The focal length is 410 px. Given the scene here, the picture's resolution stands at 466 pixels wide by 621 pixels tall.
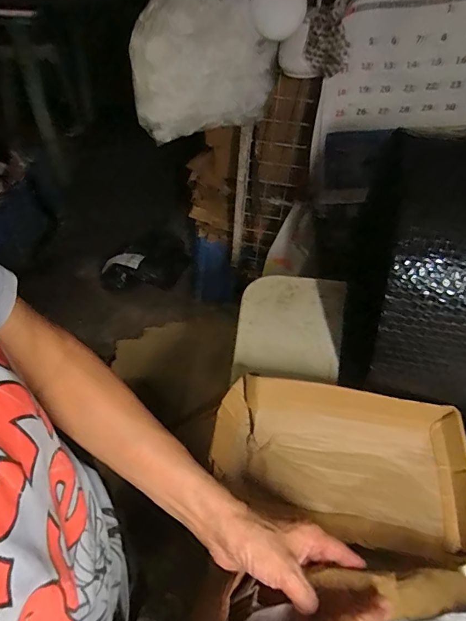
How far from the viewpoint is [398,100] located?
0.790 meters

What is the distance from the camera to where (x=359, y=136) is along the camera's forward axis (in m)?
0.853

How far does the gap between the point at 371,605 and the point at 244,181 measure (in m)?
0.891

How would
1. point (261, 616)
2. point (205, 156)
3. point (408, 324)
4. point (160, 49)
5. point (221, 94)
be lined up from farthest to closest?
point (205, 156) > point (221, 94) > point (160, 49) > point (408, 324) > point (261, 616)

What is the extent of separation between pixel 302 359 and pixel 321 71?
51.1 cm

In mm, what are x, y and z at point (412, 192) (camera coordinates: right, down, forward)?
(375, -247, 858)

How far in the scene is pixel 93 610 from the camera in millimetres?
310

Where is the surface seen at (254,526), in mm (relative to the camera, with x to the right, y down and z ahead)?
(17, 176, 338)

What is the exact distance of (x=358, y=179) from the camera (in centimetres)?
91.2

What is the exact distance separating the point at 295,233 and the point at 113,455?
2.654ft

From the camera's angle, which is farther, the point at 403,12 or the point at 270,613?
the point at 403,12

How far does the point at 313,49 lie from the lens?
706mm

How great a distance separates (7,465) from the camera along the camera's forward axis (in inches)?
8.22

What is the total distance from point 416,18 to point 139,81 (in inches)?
18.73

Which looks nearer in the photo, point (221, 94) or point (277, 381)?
point (277, 381)

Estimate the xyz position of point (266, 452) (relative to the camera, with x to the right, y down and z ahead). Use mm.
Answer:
(44, 187, 545)

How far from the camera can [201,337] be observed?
1.355 m

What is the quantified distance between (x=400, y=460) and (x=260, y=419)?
18.9cm

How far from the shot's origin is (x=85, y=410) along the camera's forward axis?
0.344 m

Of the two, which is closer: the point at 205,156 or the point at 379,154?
the point at 379,154

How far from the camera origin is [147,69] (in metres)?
0.688

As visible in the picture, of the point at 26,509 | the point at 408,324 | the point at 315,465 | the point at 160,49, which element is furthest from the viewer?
the point at 160,49
